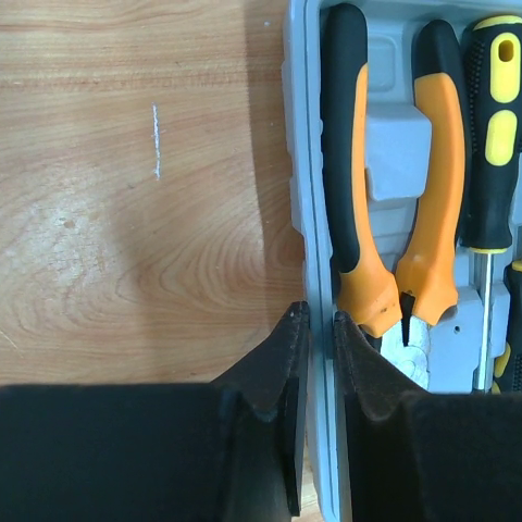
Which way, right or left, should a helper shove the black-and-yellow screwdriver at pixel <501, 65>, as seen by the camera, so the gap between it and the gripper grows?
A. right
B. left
A.

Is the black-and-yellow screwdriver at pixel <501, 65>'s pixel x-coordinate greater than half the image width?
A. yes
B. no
A.

